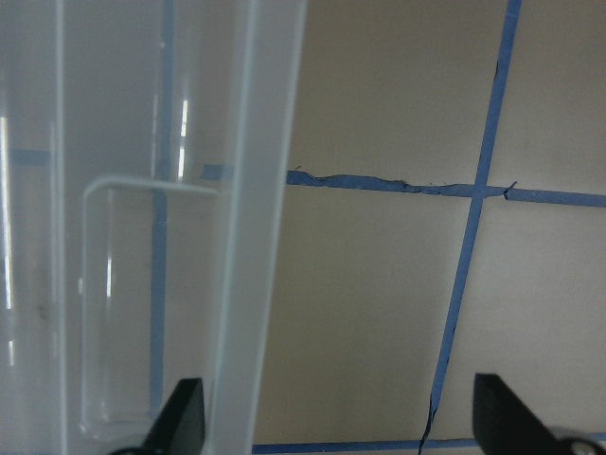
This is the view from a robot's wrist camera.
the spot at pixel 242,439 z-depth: 374mm
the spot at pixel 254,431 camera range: 374mm
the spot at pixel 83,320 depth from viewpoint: 324mm
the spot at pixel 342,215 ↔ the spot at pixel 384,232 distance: 37mm
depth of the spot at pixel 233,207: 318mm
